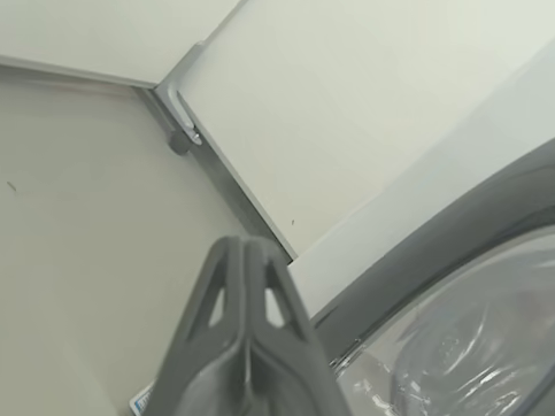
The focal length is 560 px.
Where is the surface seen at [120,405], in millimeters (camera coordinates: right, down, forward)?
(-202, 255, 718)

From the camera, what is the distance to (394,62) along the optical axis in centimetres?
105.1

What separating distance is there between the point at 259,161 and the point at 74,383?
632 millimetres

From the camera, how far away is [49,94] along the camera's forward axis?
984 mm

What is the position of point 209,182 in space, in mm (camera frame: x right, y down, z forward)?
(-152, -59, 1269)

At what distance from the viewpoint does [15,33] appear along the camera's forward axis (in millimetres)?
902

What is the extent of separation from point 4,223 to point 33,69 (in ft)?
1.206

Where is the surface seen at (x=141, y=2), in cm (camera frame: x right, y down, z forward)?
(-25.2, -38.4, 102.3)

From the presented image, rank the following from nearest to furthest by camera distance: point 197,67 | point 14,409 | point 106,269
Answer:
point 14,409 < point 106,269 < point 197,67

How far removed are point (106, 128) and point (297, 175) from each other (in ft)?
1.278

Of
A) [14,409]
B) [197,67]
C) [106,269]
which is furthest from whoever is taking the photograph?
[197,67]

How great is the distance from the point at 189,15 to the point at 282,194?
0.418m

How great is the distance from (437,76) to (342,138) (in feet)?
0.675

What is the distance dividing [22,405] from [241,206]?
2.372ft

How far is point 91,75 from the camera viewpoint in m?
1.102

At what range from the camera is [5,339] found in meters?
0.635

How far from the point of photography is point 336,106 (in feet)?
3.620

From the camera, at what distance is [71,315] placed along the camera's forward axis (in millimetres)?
737

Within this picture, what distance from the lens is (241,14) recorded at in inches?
47.06

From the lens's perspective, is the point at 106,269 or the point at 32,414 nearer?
the point at 32,414

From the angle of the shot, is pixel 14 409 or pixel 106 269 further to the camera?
pixel 106 269

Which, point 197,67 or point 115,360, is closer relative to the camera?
point 115,360

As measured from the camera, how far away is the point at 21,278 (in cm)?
70.2
